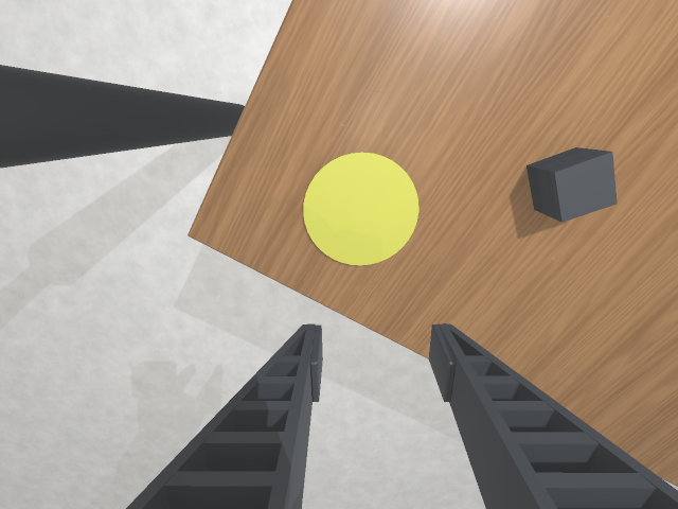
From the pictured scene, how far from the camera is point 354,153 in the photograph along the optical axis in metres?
0.278

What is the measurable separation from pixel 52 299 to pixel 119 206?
0.508m

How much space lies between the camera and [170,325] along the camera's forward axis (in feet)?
4.458

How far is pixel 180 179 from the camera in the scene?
1.147 meters

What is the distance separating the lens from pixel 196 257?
4.103 feet

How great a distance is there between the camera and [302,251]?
1.032ft

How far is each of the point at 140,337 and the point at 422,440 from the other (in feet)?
4.363

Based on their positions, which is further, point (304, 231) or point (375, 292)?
point (375, 292)

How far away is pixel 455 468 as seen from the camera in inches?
65.18

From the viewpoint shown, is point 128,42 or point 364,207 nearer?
point 364,207

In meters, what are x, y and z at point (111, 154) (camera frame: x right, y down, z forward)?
(-0.750, -0.330, 1.117)

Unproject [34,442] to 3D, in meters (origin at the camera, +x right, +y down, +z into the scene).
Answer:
(-1.439, 0.889, 1.600)

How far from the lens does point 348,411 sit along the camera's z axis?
1.525m

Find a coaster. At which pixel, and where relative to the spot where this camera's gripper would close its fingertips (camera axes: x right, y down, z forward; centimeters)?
(360,208), offset (0.7, -6.9, 18.4)

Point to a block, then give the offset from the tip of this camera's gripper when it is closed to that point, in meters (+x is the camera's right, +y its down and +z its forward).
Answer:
(573,183), offset (0.162, -0.081, 0.139)

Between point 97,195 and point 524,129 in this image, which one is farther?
point 97,195

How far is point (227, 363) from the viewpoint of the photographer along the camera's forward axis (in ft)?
4.683

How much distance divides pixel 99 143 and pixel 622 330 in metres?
0.613

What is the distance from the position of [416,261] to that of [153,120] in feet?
1.450
